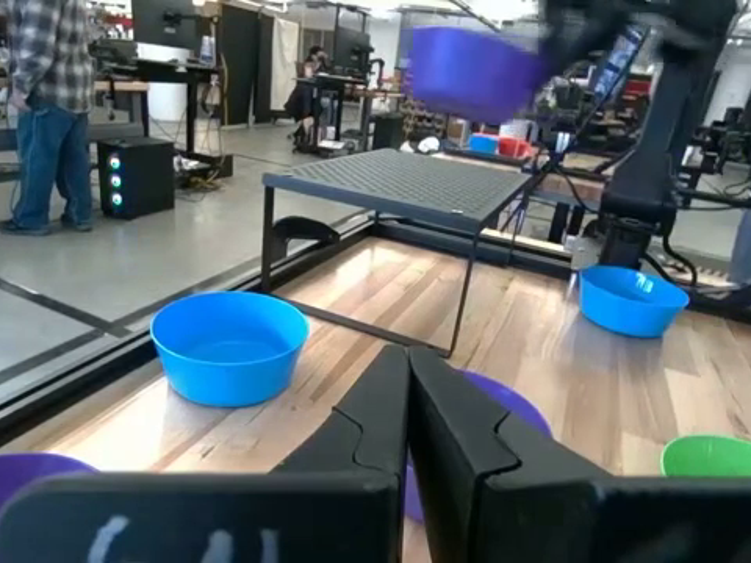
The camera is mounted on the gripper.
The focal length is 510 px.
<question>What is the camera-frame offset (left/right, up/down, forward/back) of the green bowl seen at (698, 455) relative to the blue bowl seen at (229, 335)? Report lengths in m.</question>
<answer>right by 0.325, down by 0.065, back by 0.115</answer>
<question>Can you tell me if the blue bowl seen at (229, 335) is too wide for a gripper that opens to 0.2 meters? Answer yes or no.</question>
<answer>No.</answer>
